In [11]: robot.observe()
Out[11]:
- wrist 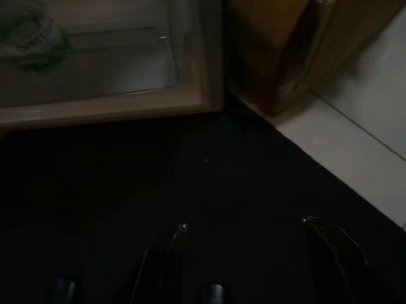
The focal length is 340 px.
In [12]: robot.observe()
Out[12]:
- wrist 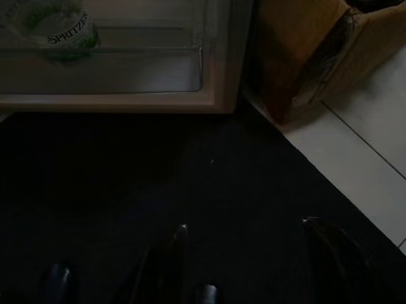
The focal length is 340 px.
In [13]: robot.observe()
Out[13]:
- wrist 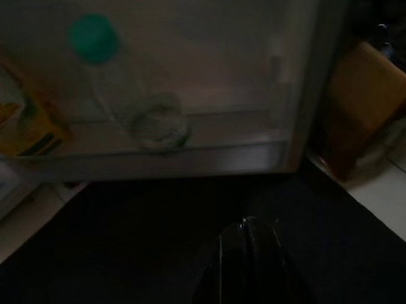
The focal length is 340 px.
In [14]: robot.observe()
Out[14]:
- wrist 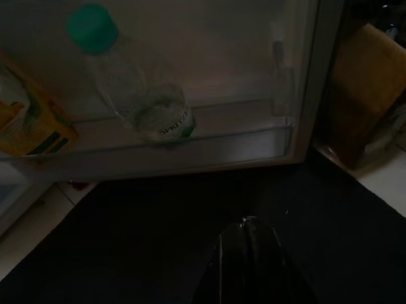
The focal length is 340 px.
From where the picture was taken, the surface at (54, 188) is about 31.4 in away.
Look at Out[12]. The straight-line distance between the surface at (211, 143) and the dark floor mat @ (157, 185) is 5.5 in.
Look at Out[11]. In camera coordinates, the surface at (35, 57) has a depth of 12.1 in.
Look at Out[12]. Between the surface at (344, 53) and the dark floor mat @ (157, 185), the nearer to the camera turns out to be the surface at (344, 53).
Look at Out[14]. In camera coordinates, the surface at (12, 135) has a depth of 13.8 in.
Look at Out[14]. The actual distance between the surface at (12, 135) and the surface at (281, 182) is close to 20.0 in.
